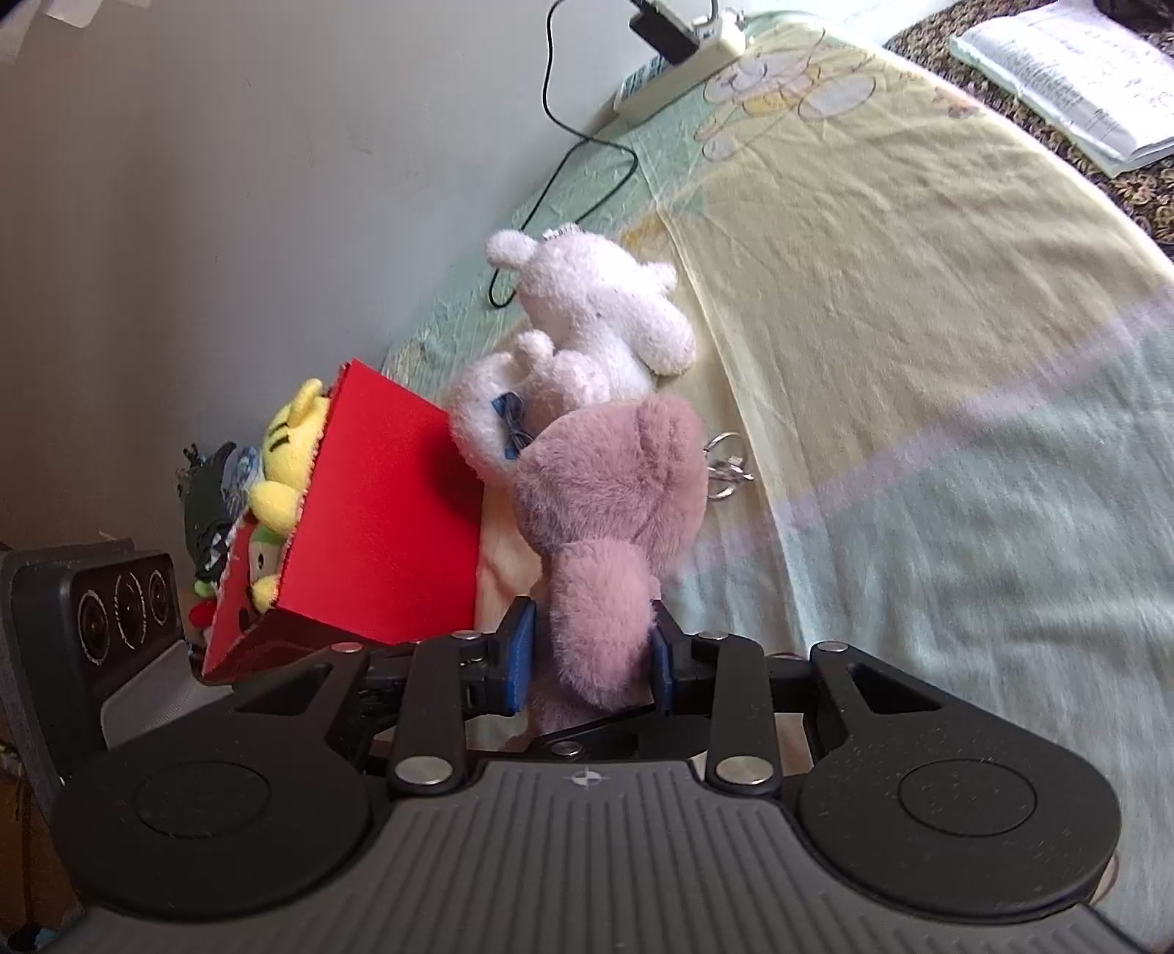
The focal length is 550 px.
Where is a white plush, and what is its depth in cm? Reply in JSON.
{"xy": [601, 339], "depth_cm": 29.2}
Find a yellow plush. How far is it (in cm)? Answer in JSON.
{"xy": [295, 428], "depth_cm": 30.9}
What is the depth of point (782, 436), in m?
0.227
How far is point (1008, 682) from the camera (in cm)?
12.0
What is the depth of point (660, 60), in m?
0.472
